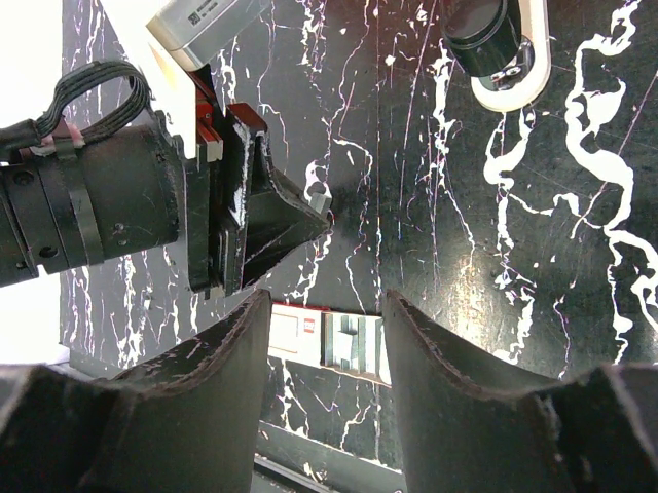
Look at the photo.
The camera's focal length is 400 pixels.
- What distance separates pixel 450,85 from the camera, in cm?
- 22.7 centimeters
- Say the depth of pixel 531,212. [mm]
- 200 millimeters
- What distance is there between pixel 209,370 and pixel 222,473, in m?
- 0.024 meters
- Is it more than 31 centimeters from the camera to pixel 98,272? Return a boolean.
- True
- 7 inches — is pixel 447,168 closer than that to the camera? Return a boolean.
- False
